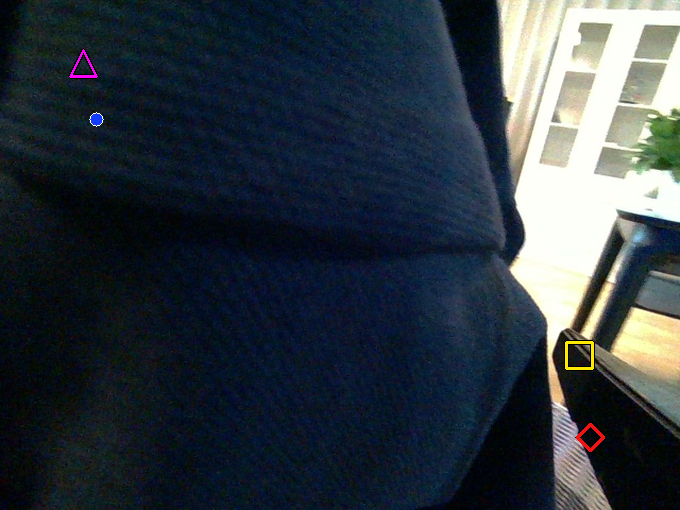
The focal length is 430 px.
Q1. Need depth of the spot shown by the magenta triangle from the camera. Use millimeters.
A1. 50mm.

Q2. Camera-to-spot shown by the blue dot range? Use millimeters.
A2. 51mm.

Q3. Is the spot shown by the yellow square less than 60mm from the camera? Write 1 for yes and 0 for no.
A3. 0

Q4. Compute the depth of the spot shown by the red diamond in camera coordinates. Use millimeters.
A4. 84mm.

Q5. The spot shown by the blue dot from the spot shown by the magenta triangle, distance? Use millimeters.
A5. 6mm.

